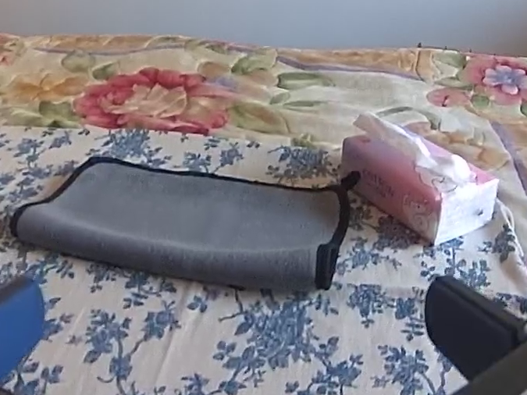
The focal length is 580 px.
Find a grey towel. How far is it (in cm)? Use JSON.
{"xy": [201, 227], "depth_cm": 51.5}
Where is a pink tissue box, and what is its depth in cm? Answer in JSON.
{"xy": [439, 210], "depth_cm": 49.0}
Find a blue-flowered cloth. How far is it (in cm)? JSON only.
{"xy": [140, 354], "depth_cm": 37.9}
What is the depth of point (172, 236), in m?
0.497
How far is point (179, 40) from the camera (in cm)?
108.6
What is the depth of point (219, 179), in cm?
60.8
